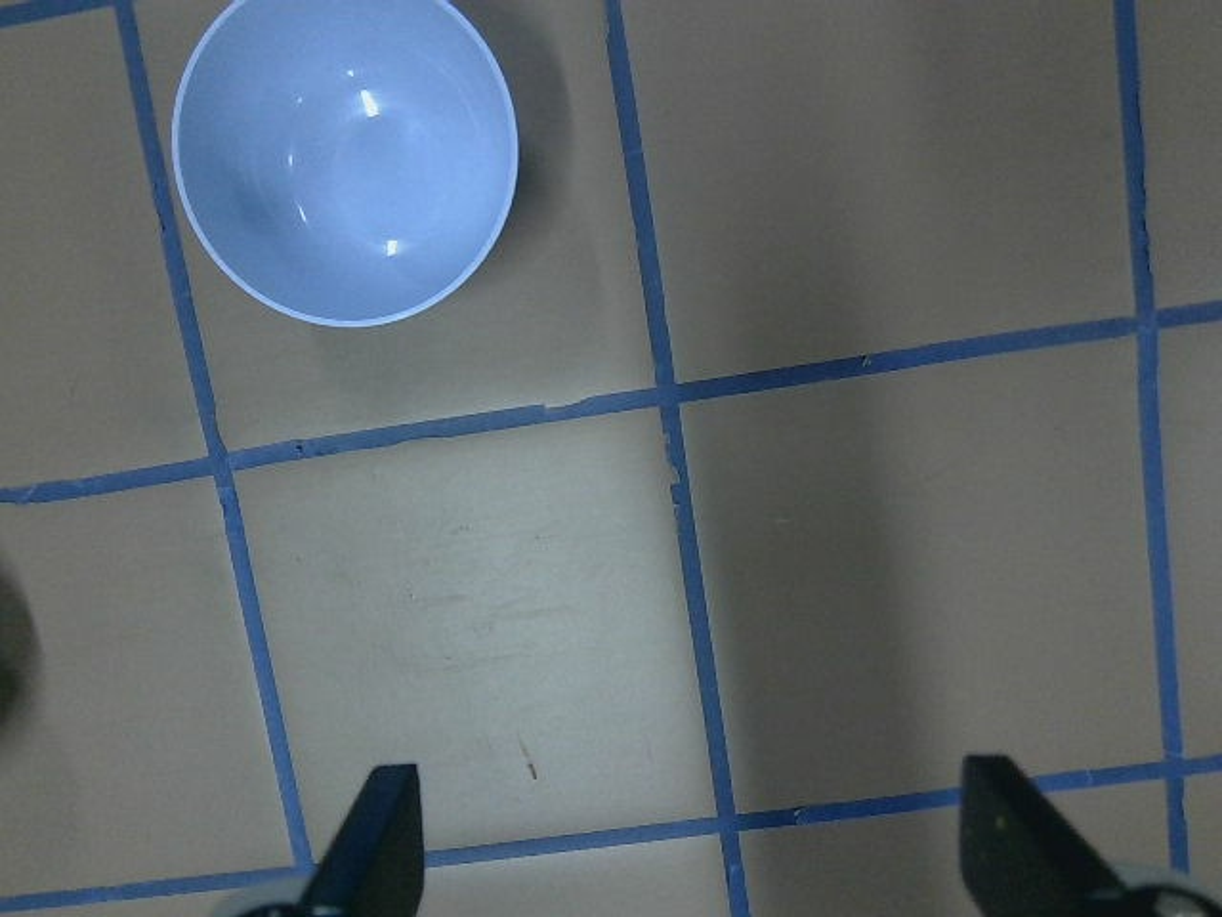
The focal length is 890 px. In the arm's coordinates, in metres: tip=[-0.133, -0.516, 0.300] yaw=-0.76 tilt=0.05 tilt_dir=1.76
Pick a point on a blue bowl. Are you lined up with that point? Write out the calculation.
Blue bowl: pixel (344, 182)
Spot straight below the gripper: (667, 521)
Gap right in the picture ≈ -0.157 m
Gap up in the picture ≈ 0.175 m
Picture right, in the arm's axes = (cos(yaw), sin(yaw)) = (cos(-0.76), sin(-0.76)) = (0.725, -0.689)
Picture up, in the arm's axes = (-sin(yaw), cos(yaw)) = (0.689, 0.725)
Move = gap right × picture right + gap up × picture up = -0.157 × (0.725, -0.689) + 0.175 × (0.689, 0.725) = (0.007, 0.235) m
Target = tip + move = (-0.133, -0.516) + (0.007, 0.235) = (-0.126, -0.281) m
Distance to move = √(0.007² + 0.235²) = 0.235 m
Lined up (within 0.02 m)? 0.235 ≥ 0.02, so no
